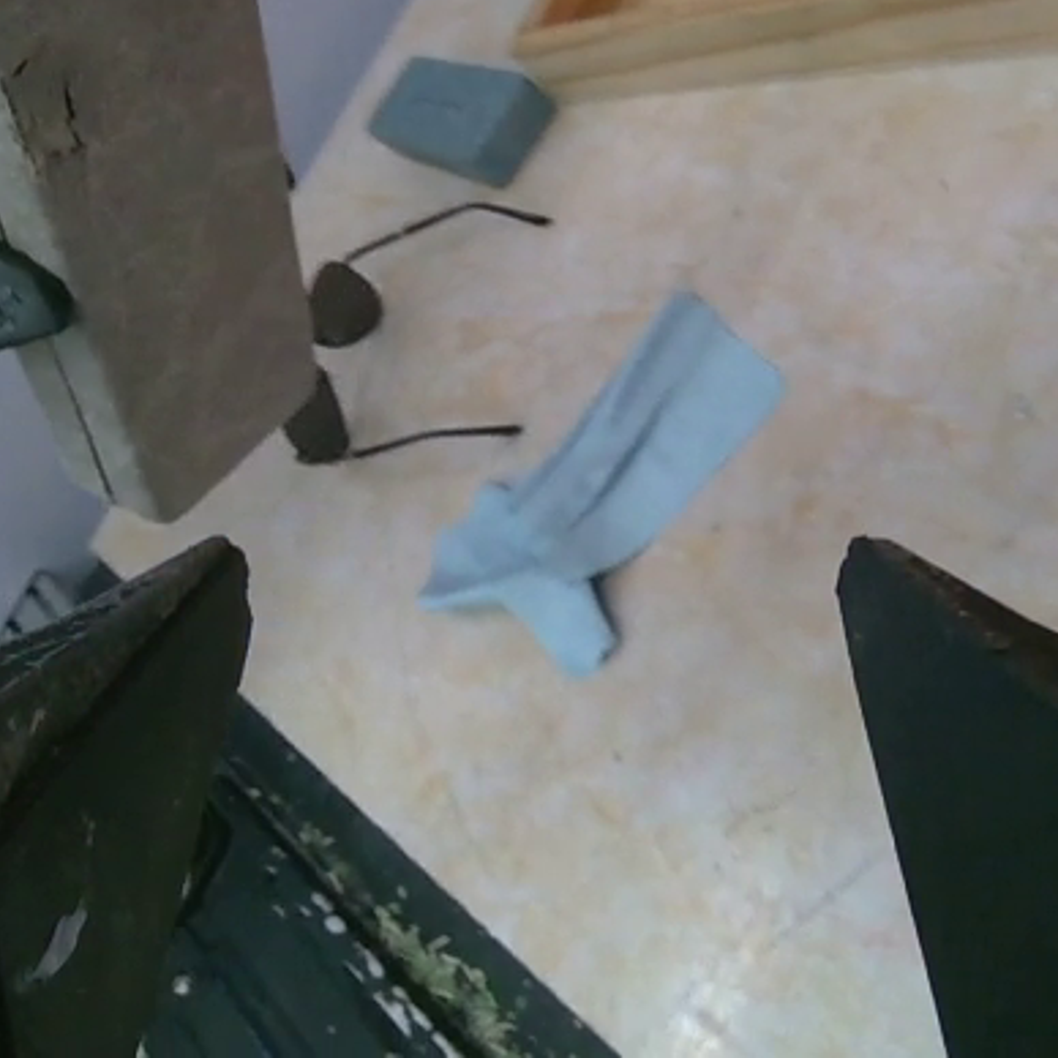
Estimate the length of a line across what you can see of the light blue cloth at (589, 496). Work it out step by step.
Real span ≈ 16.8 cm
Edges: (512, 613), (713, 311)
Span in the image = √((713 − 512)² + (613 − 311)²) = 363 px
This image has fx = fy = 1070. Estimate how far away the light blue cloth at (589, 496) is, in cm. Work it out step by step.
Distance from the camera = focal length × real span ÷ span in the image = 1070 × 16.8 ÷ 363 = 49.5 cm
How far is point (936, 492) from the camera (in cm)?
39.0
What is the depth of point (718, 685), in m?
0.412
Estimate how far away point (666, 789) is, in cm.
40.6
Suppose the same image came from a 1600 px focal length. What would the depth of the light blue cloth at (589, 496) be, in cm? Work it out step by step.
Distance from the camera = focal length × real span ÷ span in the image = 1600 × 16.8 ÷ 363 = 74.0 cm
